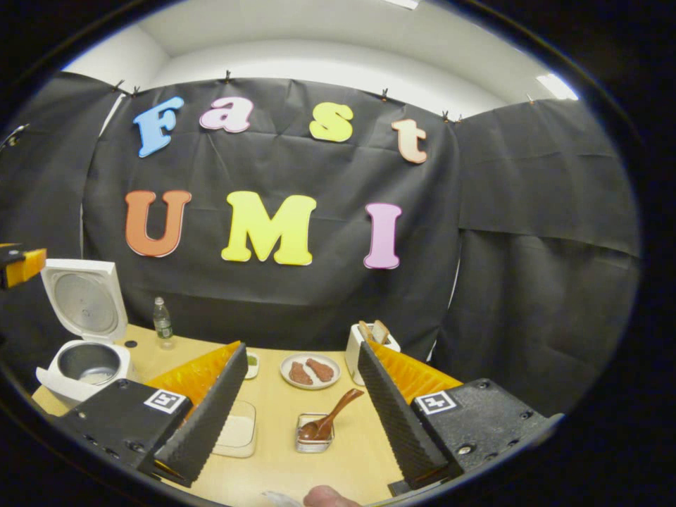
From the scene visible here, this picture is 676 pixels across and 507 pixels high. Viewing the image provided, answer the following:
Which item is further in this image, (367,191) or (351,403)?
(367,191)

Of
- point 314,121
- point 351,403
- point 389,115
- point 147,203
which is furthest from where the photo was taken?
point 389,115

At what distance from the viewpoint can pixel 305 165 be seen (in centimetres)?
86.5

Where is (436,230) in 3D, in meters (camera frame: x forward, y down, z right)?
(1.005, -0.122, 0.470)

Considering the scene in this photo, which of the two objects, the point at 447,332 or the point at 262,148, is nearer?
the point at 262,148

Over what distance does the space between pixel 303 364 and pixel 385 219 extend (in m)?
0.708

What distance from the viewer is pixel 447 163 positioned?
1021 mm

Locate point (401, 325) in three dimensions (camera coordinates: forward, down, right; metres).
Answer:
(0.987, 0.376, 0.304)

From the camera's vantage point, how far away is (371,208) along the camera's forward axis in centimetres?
91.5

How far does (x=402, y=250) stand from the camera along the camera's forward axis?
964 mm

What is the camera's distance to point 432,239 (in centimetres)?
100.1

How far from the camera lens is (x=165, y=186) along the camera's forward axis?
2.211 ft

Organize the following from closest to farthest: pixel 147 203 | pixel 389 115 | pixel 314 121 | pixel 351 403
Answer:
pixel 351 403 → pixel 147 203 → pixel 314 121 → pixel 389 115

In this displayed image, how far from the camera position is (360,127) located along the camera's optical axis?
2.981ft

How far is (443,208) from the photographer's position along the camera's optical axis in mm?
1012

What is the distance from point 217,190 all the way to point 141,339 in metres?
0.743

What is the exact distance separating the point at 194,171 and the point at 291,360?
0.890 m

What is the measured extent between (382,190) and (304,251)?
45.2 cm

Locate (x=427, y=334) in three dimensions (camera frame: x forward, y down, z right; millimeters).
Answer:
(1032, 456, 469)

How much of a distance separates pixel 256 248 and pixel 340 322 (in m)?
0.481

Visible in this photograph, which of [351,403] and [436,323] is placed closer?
[351,403]

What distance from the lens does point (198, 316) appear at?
749 mm

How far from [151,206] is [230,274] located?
47.4 cm
